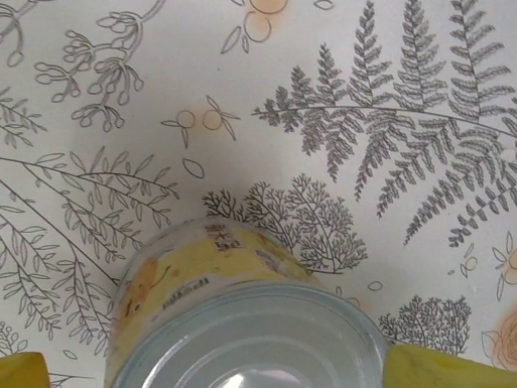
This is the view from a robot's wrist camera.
### the move, not forward, that aims the claw at the upright yellow-label tin @ 225,314 (mm)? Tell me briefly.
Shift it 2 mm right and 16 mm up.

